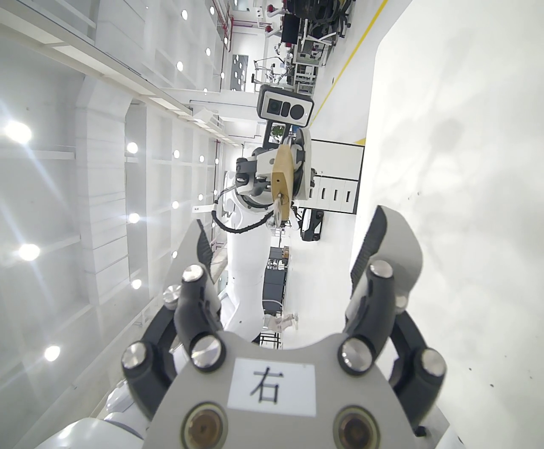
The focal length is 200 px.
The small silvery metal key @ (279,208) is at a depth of 14 centimeters.
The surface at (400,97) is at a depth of 35 centimeters.
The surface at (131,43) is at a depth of 317 centimeters.
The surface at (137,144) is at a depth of 384 centimeters.
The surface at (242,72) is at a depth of 569 centimeters.
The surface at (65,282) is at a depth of 283 centimeters.
